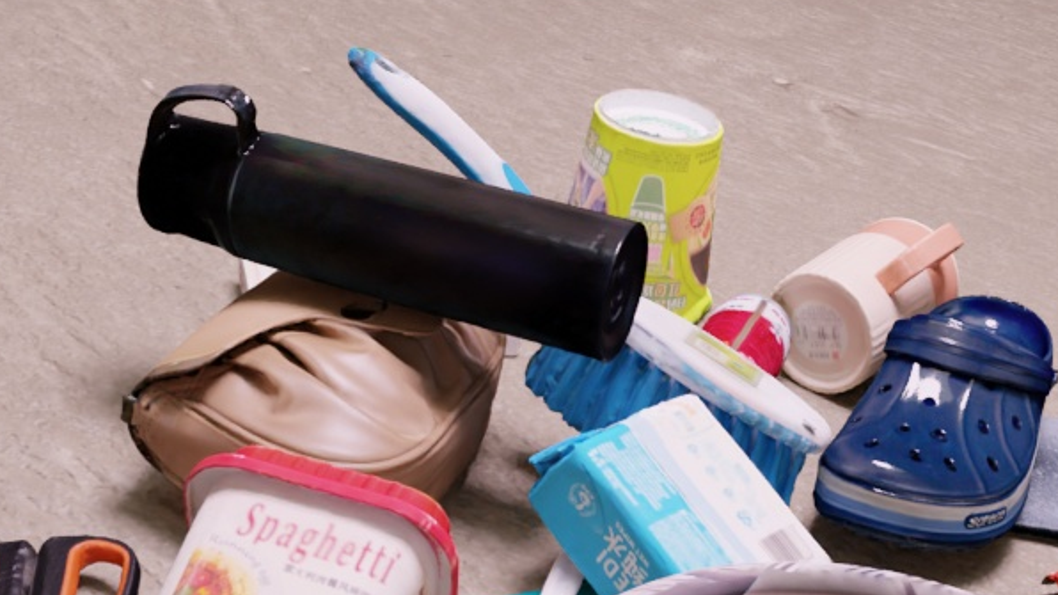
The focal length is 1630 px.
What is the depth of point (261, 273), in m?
0.950
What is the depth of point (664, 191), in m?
0.967
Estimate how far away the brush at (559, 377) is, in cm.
83.4
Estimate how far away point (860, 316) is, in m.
0.960
